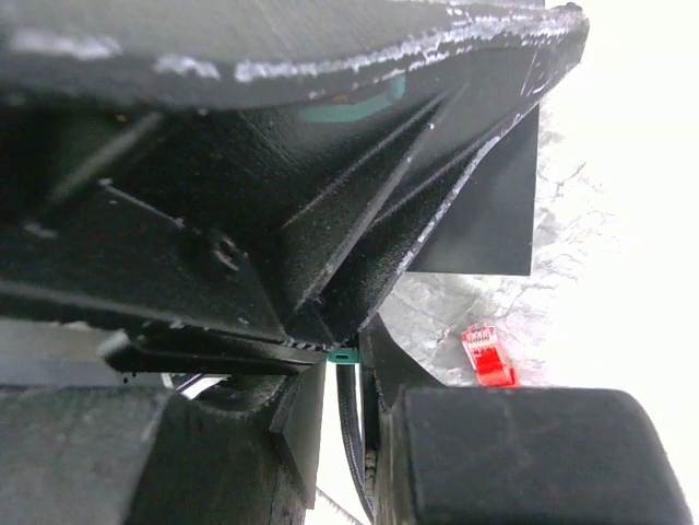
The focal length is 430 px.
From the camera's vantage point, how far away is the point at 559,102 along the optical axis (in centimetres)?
13.3

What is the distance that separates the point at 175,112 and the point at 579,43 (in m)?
0.078

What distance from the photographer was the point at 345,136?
0.062 metres

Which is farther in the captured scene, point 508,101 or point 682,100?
point 682,100

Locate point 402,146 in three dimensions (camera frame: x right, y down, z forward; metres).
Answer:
(0.007, -0.018, 0.069)

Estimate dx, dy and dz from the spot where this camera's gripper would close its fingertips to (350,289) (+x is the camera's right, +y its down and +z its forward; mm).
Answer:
(4, -13, -62)

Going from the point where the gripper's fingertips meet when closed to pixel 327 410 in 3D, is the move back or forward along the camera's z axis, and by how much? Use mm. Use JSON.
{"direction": "forward", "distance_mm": 36}

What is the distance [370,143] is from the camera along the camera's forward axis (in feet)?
0.222

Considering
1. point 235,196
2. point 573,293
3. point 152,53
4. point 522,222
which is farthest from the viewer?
point 573,293

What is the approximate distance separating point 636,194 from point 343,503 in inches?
6.93

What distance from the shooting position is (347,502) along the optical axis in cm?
19.8

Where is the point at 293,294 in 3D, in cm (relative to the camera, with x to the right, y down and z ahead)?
(-1.0, 0.6, 6.9)

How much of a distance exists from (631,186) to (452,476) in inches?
5.40

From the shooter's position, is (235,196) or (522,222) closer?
(235,196)

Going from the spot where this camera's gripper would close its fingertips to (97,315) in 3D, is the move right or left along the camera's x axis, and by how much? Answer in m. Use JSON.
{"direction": "left", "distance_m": 0.018}

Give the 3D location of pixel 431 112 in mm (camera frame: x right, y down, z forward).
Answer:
(12, -24, 69)

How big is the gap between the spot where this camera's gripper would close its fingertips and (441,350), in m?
0.044

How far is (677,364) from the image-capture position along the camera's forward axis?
0.481 feet

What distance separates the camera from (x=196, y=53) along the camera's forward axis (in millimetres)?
30

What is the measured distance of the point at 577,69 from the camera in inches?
5.10

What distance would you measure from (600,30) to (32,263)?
0.150m

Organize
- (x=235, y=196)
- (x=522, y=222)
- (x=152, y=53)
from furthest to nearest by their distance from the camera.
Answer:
(x=522, y=222) → (x=235, y=196) → (x=152, y=53)

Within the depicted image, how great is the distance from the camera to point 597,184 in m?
0.137

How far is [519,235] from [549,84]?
50 millimetres

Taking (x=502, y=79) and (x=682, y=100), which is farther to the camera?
(x=682, y=100)

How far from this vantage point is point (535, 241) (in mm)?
146

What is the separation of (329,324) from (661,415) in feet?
0.456
